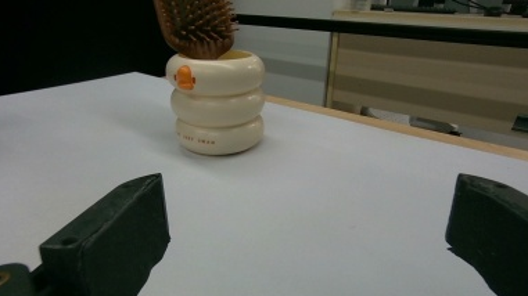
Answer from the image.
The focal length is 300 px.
Find the true width of the cream holder.

3.9 inches

